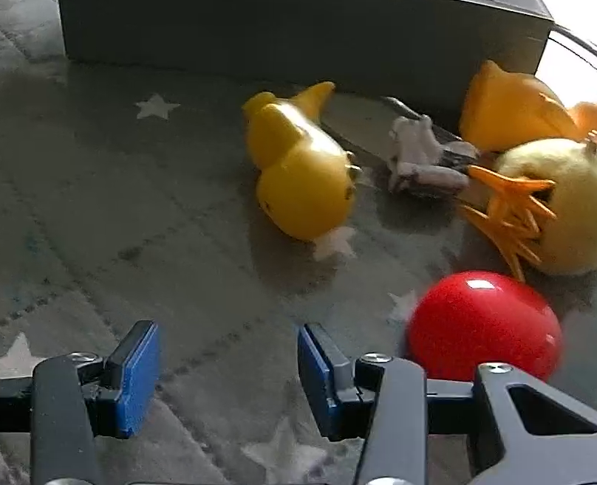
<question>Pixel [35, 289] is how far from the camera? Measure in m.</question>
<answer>0.184 metres or so.</answer>
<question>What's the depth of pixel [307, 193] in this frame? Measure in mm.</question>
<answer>196 millimetres, roughly.</answer>
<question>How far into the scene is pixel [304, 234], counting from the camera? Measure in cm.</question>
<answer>I'd estimate 20.4 centimetres.</answer>
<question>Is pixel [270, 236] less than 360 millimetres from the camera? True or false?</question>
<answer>true</answer>
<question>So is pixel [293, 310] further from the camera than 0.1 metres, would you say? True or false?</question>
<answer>true</answer>
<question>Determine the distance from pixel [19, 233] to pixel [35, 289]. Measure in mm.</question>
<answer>roughly 31 millimetres</answer>
